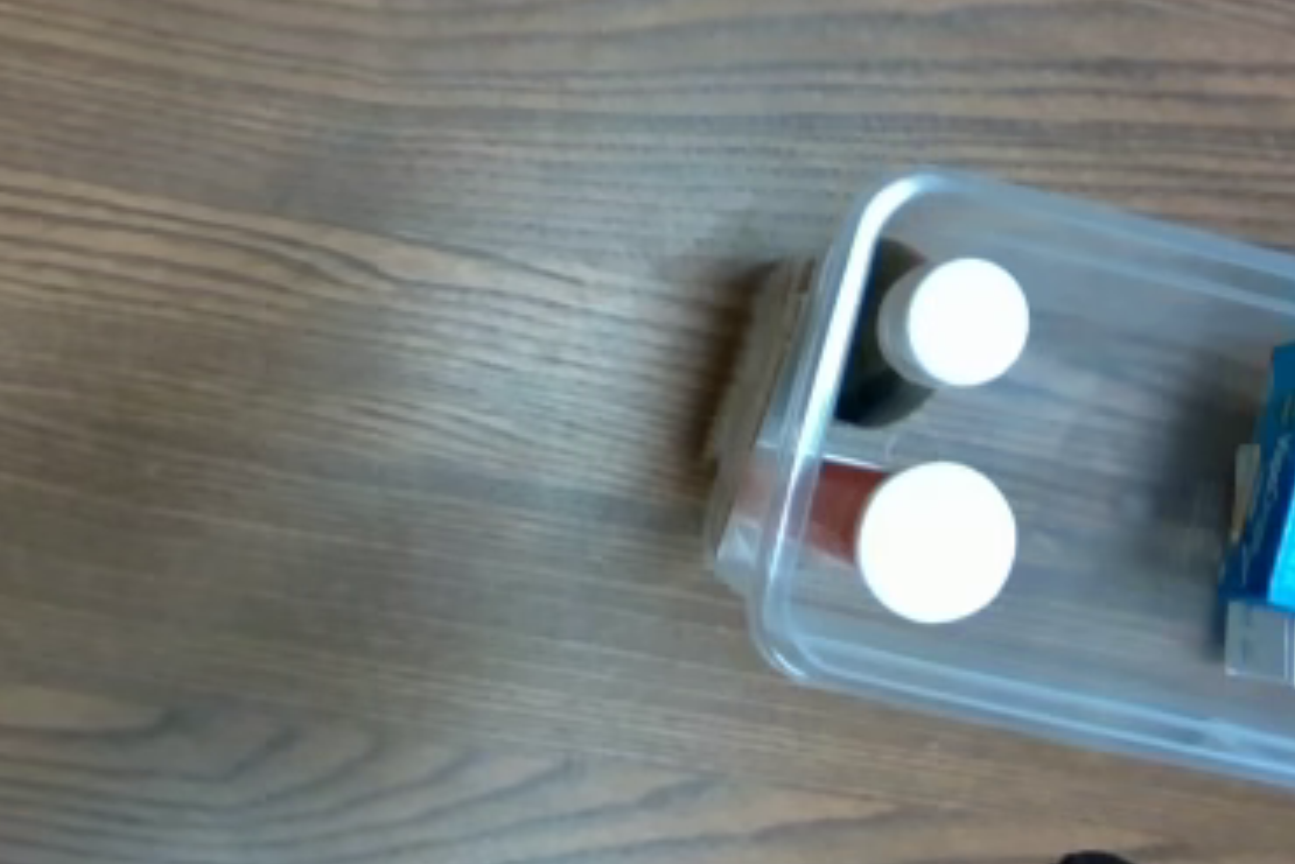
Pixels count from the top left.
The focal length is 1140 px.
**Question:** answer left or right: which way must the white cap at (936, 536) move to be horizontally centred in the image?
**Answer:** left

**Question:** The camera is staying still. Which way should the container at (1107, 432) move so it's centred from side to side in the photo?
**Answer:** left

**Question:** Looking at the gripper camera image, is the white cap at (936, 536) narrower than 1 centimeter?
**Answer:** no

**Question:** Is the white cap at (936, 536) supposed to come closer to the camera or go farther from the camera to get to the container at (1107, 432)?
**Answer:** farther

